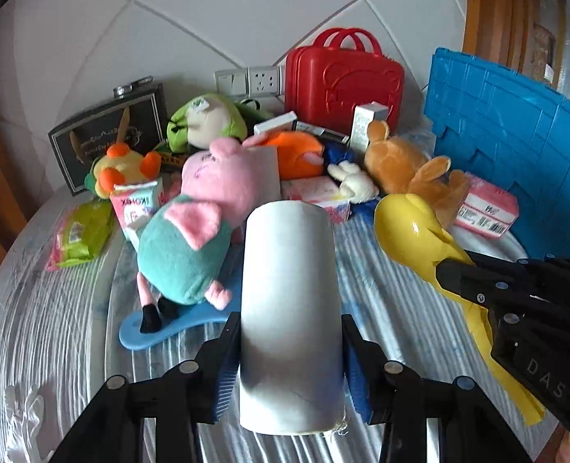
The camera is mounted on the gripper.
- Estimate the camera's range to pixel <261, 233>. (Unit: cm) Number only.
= 11.3
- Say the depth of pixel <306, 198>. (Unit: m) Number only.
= 0.331
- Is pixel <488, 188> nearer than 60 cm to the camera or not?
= Yes.
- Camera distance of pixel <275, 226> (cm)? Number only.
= 11.0
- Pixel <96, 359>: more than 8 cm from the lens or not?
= Yes.
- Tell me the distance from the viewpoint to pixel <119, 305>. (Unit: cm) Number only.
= 24.8
